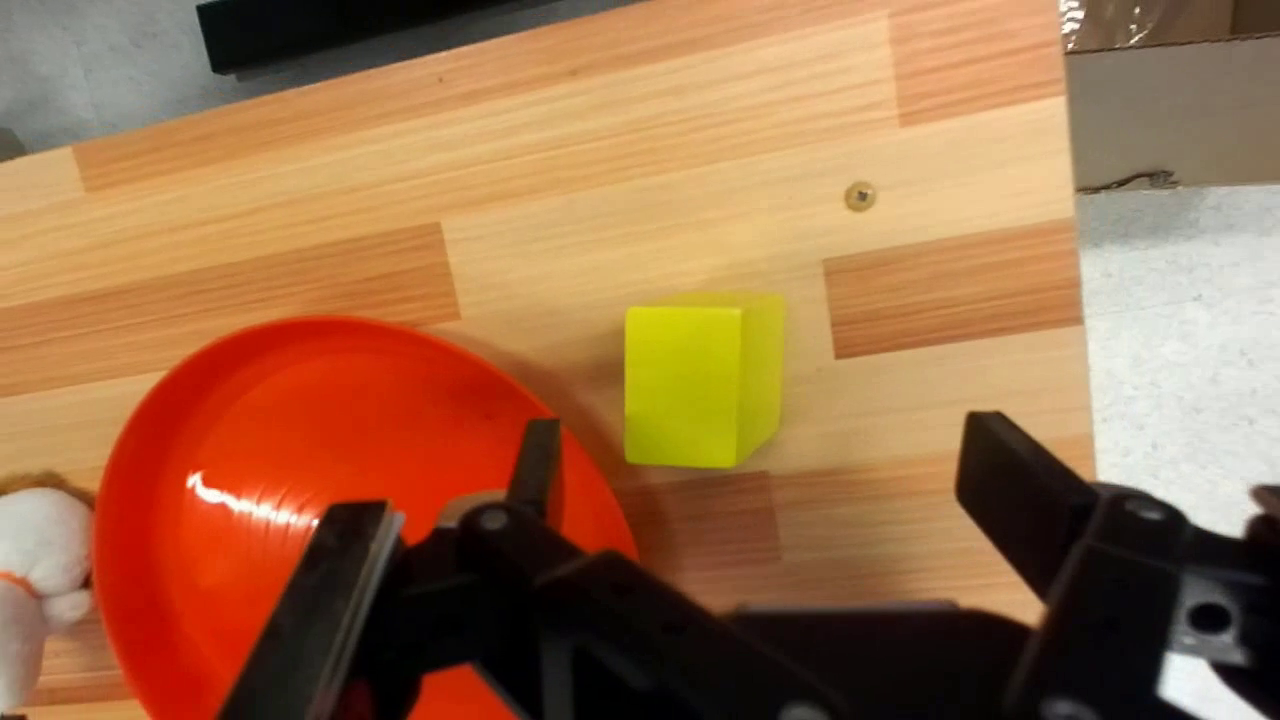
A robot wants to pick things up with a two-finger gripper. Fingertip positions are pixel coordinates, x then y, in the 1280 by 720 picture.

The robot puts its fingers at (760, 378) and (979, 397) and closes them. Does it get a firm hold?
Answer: No

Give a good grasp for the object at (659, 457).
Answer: [[602, 360], [809, 365]]

